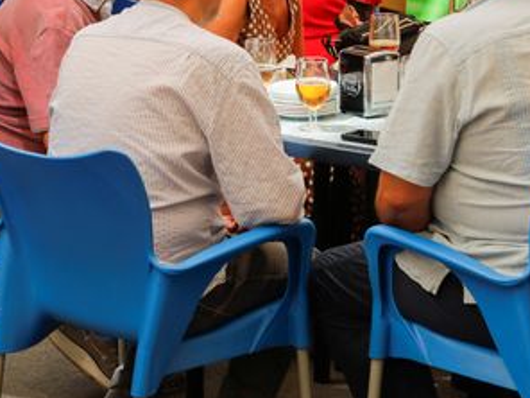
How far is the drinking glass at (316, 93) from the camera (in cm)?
486.7
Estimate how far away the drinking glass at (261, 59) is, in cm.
514.8
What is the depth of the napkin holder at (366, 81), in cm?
489.8
